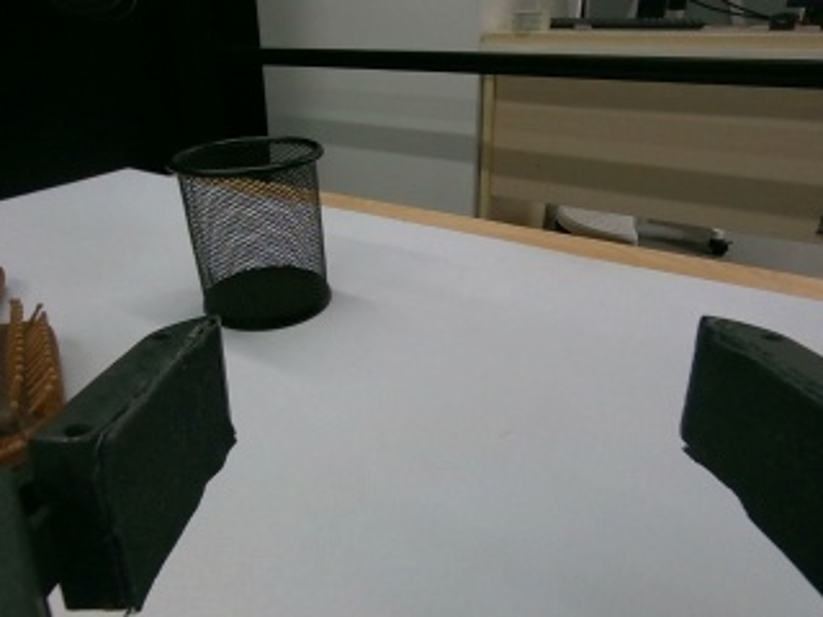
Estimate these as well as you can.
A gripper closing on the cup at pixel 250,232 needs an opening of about 8 centimeters.
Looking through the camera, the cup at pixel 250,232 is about 31 centimeters away.
